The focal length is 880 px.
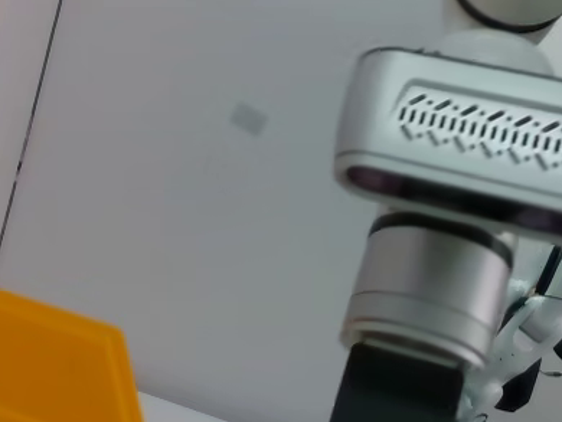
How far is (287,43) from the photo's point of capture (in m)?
0.76

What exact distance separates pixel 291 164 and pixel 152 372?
225 millimetres

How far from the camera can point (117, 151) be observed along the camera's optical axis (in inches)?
30.96

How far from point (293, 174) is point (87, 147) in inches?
7.38

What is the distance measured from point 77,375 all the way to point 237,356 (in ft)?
1.06

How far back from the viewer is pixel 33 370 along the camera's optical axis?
46.7 centimetres

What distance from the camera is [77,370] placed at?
46.4 cm

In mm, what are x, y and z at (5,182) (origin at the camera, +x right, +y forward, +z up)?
(-246, 788, 25)

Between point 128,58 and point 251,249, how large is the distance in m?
0.20

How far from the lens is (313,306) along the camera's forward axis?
0.77 metres

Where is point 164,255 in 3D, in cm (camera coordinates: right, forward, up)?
(-10.4, 78.3, -4.0)

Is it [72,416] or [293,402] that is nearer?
[72,416]

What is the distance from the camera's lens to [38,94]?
0.80 meters

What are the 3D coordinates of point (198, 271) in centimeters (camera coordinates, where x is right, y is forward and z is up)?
(-7.4, 77.9, -5.4)

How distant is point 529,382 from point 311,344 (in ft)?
4.15

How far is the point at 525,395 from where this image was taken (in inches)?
74.83

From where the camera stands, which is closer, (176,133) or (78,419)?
(78,419)

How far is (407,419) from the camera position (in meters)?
0.32

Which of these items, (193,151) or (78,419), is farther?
(193,151)

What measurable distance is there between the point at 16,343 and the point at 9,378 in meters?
0.02

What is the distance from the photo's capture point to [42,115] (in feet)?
2.61
